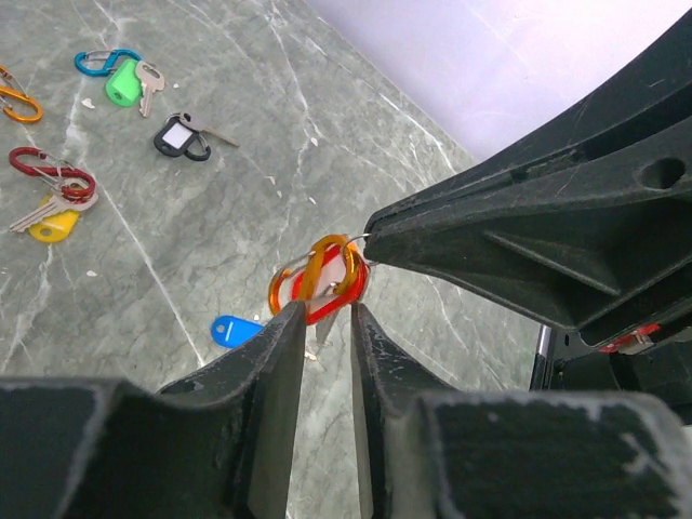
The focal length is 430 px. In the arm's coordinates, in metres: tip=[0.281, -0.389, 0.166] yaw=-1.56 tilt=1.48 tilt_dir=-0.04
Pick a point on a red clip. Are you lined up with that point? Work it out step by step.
Red clip: at (66, 170)
Where the gripper would land if lowered vertically: (348, 315)
Error right in the picture ≈ -0.135 m
Error up in the picture ≈ 0.135 m
Picture right, in the arm's axes = (cos(yaw), sin(yaw)) = (cos(-1.56), sin(-1.56)) = (0.011, -1.000)
Picture up, in the arm's axes = (-sin(yaw), cos(yaw)) = (1.000, 0.011)
Move = error right × picture right + error up × picture up = -0.135 × (0.011, -1.000) + 0.135 × (1.000, 0.011) = (0.134, 0.136) m
New position = tip + move = (0.281, -0.389) + (0.134, 0.136) = (0.415, -0.253) m
Distance to move = √(0.134² + 0.136²) = 0.191 m
Lined up (within 0.02 m)? 0.191 ≥ 0.02, so no
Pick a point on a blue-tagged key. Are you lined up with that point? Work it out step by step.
Blue-tagged key: at (229, 324)
Where the gripper would land if lowered vertically: (348, 315)
Error right in the picture ≈ -0.010 m
Error up in the picture ≈ 0.057 m (as if seen from straight overhead; perspective puts the point's pixel below the landing spot)
Picture right, in the arm's axes = (cos(yaw), sin(yaw)) = (cos(-1.56), sin(-1.56)) = (0.011, -1.000)
Picture up, in the arm's axes = (-sin(yaw), cos(yaw)) = (1.000, 0.011)
Move = error right × picture right + error up × picture up = -0.010 × (0.011, -1.000) + 0.057 × (1.000, 0.011) = (0.057, 0.011) m
New position = tip + move = (0.281, -0.389) + (0.057, 0.011) = (0.338, -0.378) m
Distance to move = √(0.057² + 0.011²) = 0.058 m
Lined up (within 0.02 m)? 0.058 ≥ 0.02, so no
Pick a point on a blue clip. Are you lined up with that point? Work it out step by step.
Blue clip: at (109, 56)
Where the gripper would land if lowered vertically: (348, 315)
Error right in the picture ≈ -0.145 m
Error up in the picture ≈ 0.257 m
Picture right, in the arm's axes = (cos(yaw), sin(yaw)) = (cos(-1.56), sin(-1.56)) = (0.011, -1.000)
Picture up, in the arm's axes = (-sin(yaw), cos(yaw)) = (1.000, 0.011)
Move = error right × picture right + error up × picture up = -0.145 × (0.011, -1.000) + 0.257 × (1.000, 0.011) = (0.255, 0.148) m
New position = tip + move = (0.281, -0.389) + (0.255, 0.148) = (0.536, -0.241) m
Distance to move = √(0.255² + 0.148²) = 0.295 m
Lined up (within 0.02 m)? 0.295 ≥ 0.02, so no
